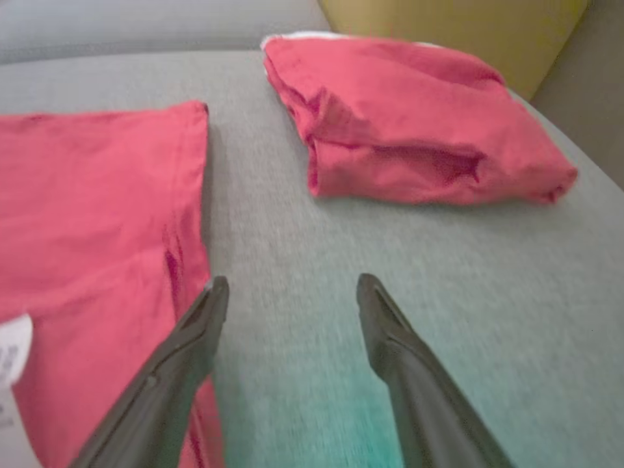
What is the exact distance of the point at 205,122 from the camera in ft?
0.59

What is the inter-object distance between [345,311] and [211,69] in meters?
0.24

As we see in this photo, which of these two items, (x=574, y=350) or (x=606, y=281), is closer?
(x=574, y=350)

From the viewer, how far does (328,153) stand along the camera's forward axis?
159 mm

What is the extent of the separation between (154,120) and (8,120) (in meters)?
0.09

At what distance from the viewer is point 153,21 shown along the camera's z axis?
43.2 cm

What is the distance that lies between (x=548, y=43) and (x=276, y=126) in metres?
0.51

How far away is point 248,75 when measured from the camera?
268mm

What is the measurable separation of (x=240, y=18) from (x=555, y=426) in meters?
0.54

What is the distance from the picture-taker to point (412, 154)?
0.17 metres

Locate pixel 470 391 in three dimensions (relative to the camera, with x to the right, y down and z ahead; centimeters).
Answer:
(6.1, 6.1, 12.2)

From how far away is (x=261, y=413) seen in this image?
107 mm

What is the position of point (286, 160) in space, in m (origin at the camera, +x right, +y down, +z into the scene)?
(-0.015, -0.043, 0.193)

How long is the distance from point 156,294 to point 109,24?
49.0 cm

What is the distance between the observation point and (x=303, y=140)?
0.550 feet

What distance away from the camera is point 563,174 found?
177mm

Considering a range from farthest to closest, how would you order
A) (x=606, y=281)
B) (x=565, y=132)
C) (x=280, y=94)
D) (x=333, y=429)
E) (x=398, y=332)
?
(x=565, y=132) → (x=280, y=94) → (x=606, y=281) → (x=333, y=429) → (x=398, y=332)

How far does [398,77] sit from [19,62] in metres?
0.51

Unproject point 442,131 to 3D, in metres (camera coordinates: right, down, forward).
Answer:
(0.064, -0.050, 0.168)

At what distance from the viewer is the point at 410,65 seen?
22.2cm

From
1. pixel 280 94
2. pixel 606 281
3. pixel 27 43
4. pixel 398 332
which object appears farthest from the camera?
pixel 27 43

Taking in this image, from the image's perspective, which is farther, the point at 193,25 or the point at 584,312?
the point at 193,25

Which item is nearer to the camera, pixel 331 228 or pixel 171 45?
pixel 331 228
